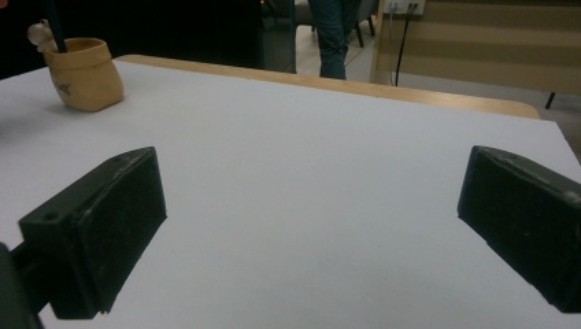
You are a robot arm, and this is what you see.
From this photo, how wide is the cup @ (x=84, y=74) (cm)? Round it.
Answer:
8 centimeters.
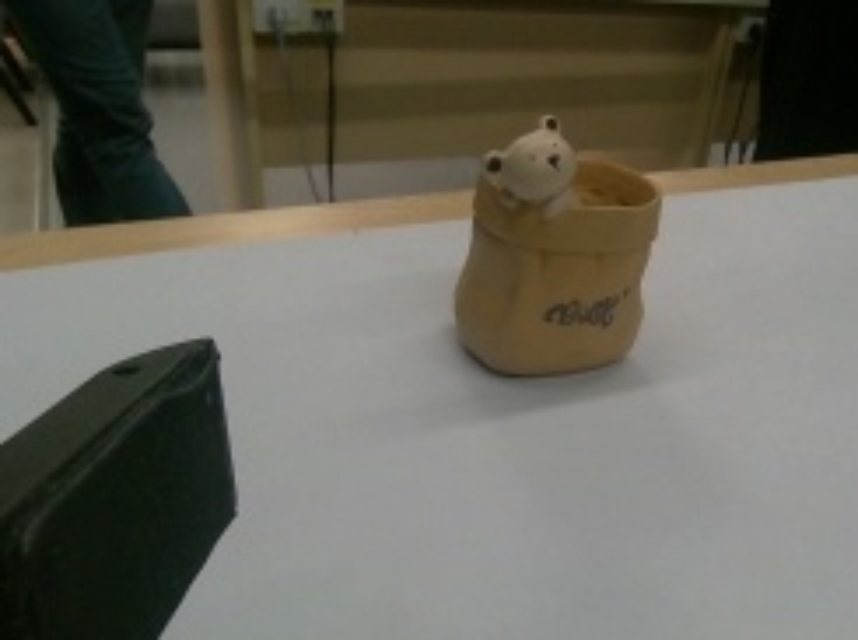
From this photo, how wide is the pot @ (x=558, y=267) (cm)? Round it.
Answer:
7 centimeters.
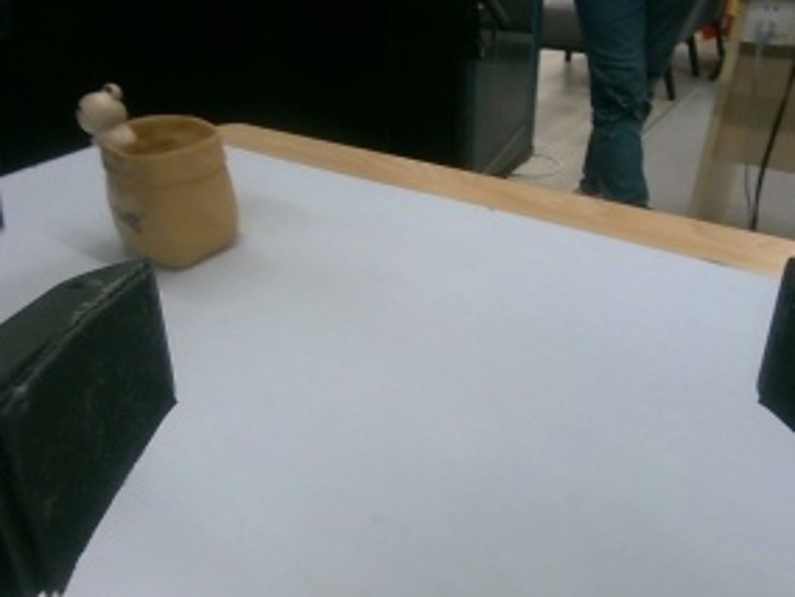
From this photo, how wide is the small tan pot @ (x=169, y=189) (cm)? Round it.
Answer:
8 centimeters.
